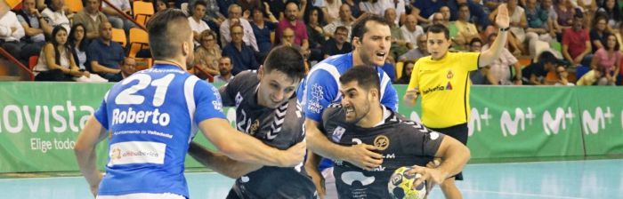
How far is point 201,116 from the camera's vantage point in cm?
448

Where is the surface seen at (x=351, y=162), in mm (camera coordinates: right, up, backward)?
(243, -377, -6102)

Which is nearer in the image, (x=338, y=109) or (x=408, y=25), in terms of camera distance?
(x=338, y=109)

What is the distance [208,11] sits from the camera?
18.7 m

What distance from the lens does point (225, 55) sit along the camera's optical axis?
57.3 feet

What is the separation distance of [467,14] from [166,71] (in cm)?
1791

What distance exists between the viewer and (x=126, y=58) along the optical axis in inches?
624

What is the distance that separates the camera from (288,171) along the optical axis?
5.84 m

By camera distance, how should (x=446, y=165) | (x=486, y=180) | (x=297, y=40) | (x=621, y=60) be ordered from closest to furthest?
(x=446, y=165)
(x=486, y=180)
(x=297, y=40)
(x=621, y=60)

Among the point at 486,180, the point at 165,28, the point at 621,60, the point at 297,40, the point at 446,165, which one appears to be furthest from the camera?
the point at 621,60

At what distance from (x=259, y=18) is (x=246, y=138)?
14.2m

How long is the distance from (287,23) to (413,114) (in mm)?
3331

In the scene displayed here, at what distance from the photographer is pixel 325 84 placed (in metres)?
6.86

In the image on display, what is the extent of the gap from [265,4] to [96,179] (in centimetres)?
1458

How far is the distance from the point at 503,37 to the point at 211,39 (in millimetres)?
8117

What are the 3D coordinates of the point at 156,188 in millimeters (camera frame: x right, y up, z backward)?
(-681, -392, -4453)

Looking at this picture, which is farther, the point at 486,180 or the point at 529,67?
the point at 529,67

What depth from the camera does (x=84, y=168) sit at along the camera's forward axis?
4.96 m

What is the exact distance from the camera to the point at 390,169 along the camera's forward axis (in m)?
6.13

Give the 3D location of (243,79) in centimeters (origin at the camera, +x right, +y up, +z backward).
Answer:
(-40, 12, -589)

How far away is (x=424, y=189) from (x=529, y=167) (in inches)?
438

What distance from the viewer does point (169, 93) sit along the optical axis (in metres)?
4.48
